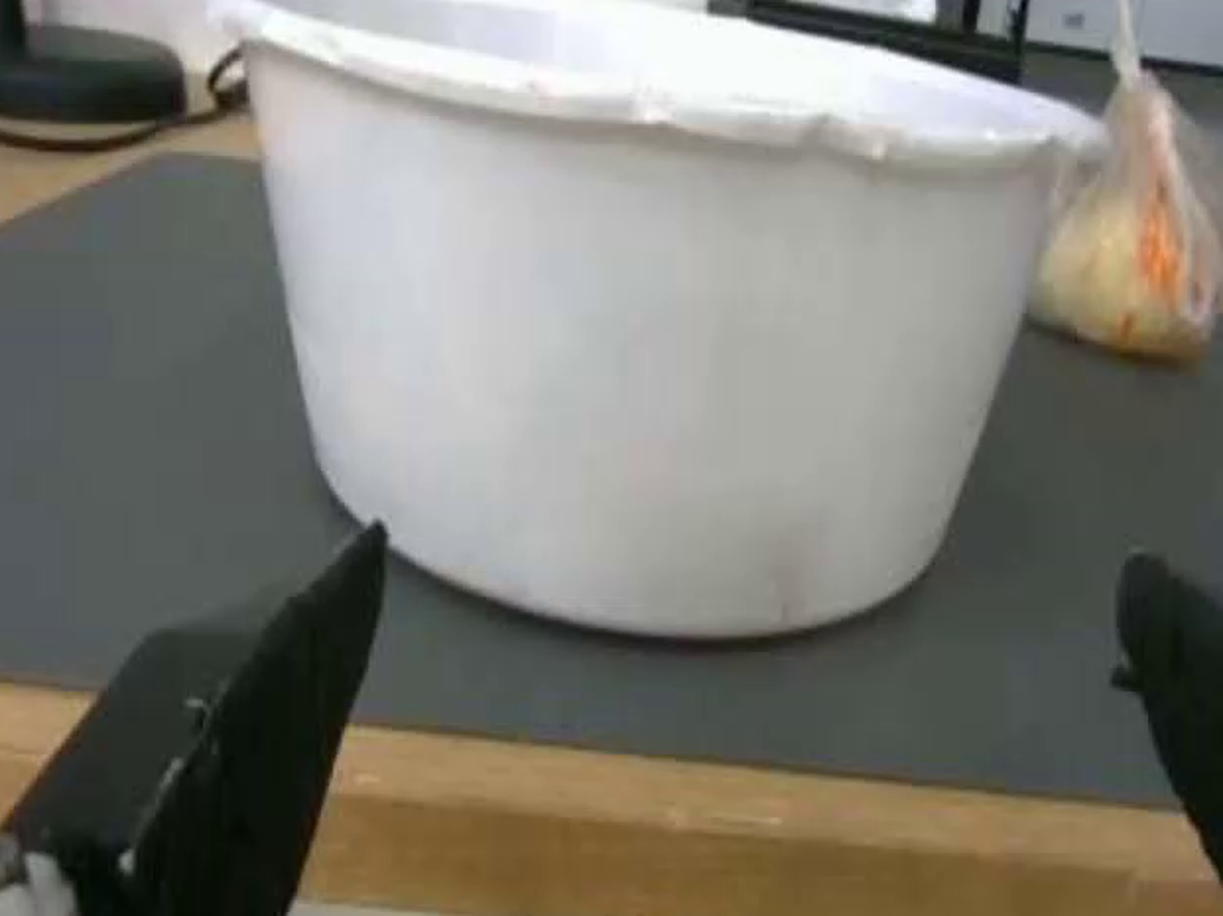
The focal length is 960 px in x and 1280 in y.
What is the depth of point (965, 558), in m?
0.275
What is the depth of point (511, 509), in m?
0.203
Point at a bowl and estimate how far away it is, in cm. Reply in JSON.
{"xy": [637, 284], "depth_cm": 17.5}
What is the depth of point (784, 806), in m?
0.190
